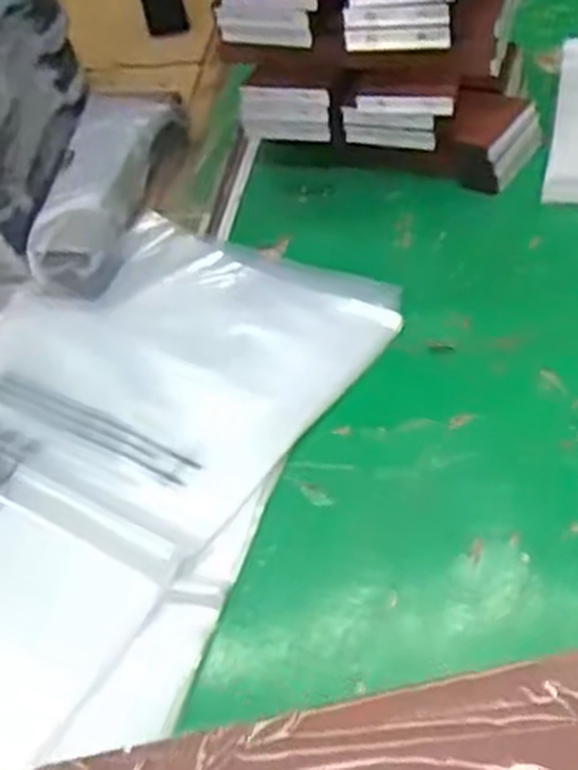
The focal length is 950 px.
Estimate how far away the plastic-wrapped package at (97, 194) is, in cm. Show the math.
Edge pixels: (150, 96), (62, 292)
Physical span ≈ 18.0 cm
Apparent span = sqrt((150 - 62)^2 + (292 - 96)^2) = 215 px
Distance from the camera = focal length * physical span / apparent span = 950 * 18.0 / 215 = 79.5 cm
